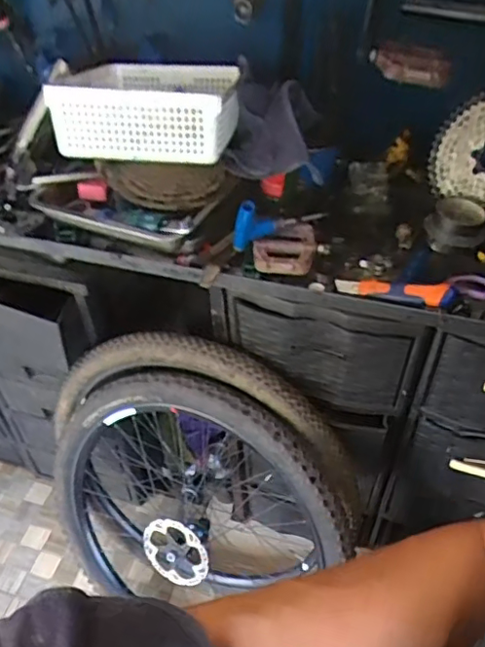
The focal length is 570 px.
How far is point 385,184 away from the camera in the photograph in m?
1.11

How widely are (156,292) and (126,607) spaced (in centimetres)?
106.0

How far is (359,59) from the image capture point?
842 mm

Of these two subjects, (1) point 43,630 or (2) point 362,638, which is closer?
(1) point 43,630

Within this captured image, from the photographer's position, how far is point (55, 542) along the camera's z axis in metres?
1.52

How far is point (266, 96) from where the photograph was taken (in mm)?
979

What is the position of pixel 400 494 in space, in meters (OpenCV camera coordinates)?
(0.342, 0.374, 1.158)

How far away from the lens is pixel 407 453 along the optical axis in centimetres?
107.3

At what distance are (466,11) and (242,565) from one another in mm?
1208

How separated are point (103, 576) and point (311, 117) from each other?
107.6 cm

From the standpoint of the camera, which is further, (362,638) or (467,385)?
(467,385)

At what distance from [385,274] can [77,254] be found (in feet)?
1.69

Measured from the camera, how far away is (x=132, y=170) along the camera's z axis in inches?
37.87

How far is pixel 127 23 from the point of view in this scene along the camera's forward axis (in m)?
1.15

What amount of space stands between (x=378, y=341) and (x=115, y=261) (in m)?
0.46

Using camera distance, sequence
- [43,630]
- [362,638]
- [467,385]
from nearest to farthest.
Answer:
[43,630] → [362,638] → [467,385]

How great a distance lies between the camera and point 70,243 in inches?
39.78

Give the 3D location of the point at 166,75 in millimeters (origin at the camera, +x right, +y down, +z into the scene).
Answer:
(-133, -415, 1127)

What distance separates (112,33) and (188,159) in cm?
43.4

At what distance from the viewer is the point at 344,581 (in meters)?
0.35

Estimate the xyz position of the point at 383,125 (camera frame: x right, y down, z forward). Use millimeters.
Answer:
(239, -314, 1043)

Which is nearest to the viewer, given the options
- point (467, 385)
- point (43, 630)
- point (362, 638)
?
point (43, 630)
